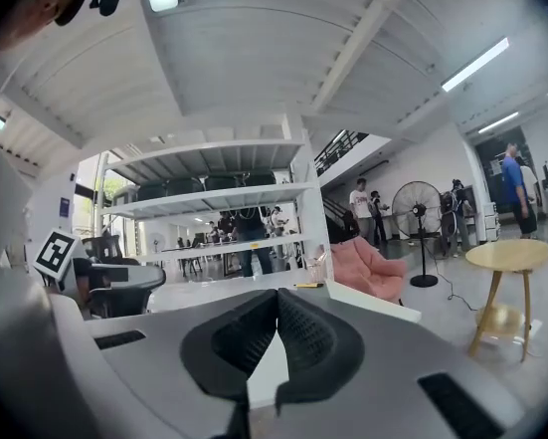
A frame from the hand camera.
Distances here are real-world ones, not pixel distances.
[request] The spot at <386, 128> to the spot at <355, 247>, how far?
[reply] 261 cm
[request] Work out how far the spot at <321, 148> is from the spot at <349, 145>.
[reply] 170 cm
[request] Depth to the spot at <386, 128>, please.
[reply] 236 cm
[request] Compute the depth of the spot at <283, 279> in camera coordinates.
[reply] 155 cm
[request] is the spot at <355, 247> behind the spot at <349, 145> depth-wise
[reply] no
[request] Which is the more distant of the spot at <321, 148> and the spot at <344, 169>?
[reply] the spot at <321, 148>
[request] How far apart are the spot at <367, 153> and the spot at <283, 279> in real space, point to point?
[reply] 400 cm
